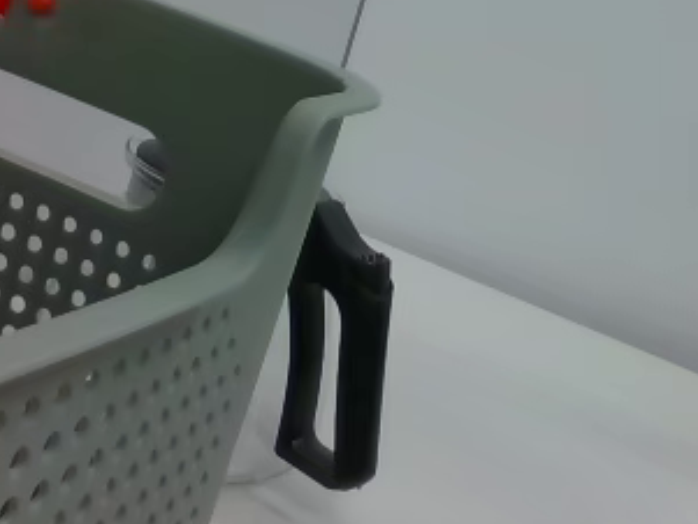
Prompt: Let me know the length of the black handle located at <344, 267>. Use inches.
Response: Looks like 4.2 inches.

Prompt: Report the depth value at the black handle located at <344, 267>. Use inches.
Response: It's 20.9 inches away.

